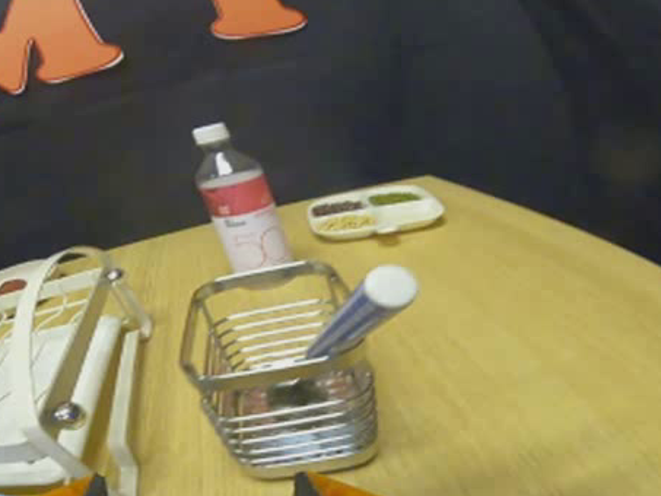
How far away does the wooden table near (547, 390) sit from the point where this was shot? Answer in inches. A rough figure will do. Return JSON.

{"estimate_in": 10}

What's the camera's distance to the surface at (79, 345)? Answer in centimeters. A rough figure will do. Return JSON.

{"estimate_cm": 24}

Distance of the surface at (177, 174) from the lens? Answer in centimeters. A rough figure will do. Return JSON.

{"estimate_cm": 72}

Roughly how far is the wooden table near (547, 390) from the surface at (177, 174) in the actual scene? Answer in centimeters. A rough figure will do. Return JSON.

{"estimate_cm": 64}

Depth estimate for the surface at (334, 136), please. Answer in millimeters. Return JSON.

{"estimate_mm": 762}

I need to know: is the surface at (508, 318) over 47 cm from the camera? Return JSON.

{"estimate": false}

